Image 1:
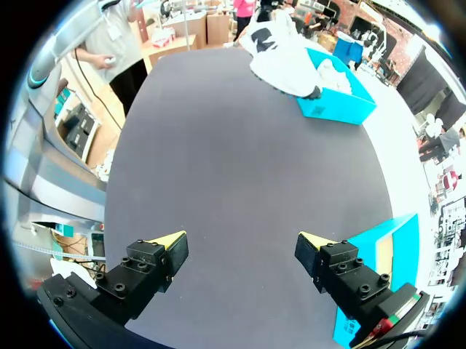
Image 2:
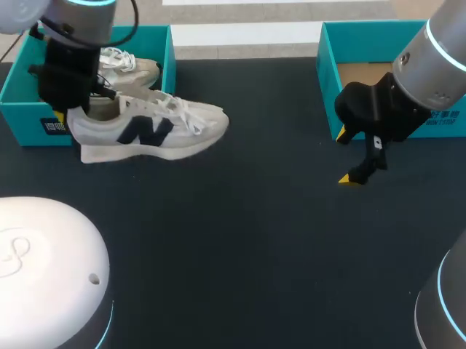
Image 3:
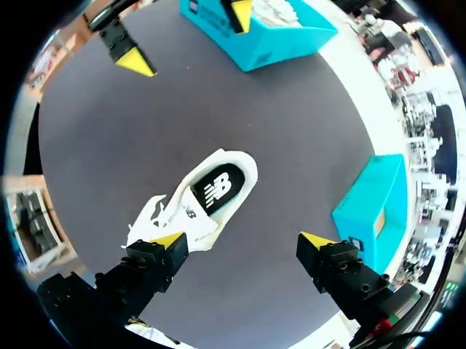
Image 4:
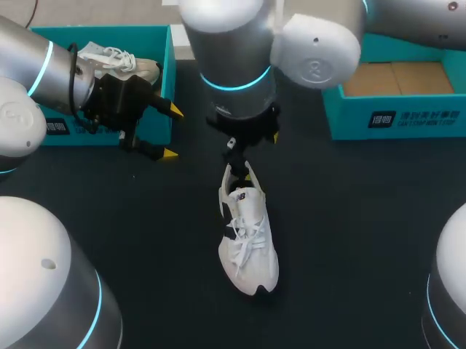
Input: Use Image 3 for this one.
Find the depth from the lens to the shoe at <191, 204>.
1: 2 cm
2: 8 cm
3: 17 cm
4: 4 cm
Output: 3
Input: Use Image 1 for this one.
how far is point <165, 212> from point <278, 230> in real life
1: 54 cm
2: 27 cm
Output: 2
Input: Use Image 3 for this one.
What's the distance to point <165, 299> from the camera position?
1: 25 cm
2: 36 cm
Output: 1
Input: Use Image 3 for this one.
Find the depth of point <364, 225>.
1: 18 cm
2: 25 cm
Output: 2
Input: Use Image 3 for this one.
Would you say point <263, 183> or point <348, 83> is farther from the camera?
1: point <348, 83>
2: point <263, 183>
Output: 1
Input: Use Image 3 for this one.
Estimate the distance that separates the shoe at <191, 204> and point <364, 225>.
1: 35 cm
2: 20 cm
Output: 1
